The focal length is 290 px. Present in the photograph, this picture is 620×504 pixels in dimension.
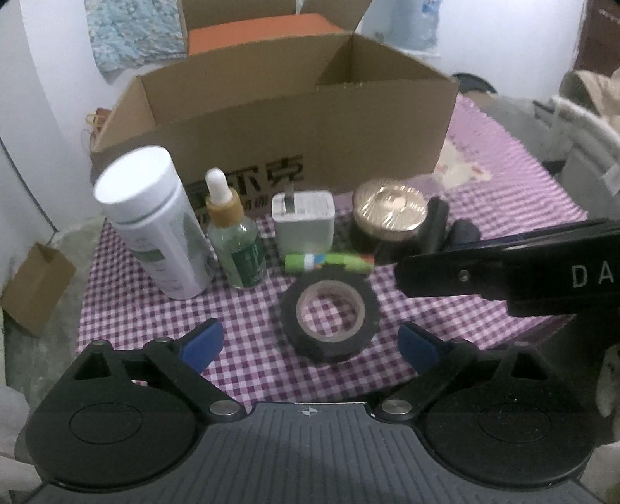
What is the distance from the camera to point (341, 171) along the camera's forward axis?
25.0cm

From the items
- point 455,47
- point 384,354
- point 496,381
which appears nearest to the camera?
point 496,381

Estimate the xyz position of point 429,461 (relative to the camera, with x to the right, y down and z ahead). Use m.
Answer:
(0.023, 0.040, 0.044)

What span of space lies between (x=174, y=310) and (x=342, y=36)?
1.268 feet

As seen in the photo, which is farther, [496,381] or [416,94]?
[416,94]

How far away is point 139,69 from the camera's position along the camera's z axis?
3.166 ft

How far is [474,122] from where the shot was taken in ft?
1.269

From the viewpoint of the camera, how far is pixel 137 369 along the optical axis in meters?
0.077

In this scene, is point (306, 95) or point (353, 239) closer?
point (306, 95)

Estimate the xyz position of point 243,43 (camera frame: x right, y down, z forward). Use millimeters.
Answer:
(-86, -268, 286)

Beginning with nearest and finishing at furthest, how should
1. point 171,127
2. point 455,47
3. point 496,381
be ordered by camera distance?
point 496,381 < point 171,127 < point 455,47

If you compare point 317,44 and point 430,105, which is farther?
point 317,44

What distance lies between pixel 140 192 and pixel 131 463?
0.129m

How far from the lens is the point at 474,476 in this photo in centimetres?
3.7

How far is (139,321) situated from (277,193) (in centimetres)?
15.5

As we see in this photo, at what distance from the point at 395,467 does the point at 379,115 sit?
0.233 meters

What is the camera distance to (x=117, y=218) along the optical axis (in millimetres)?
134

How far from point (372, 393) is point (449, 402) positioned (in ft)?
0.393

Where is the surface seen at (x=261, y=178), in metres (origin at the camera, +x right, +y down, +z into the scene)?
(-0.040, -0.063, 0.224)

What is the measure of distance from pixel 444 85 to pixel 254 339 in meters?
0.259

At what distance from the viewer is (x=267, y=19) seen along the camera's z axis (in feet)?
1.997

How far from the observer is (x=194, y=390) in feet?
0.220

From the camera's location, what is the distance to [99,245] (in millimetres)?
242
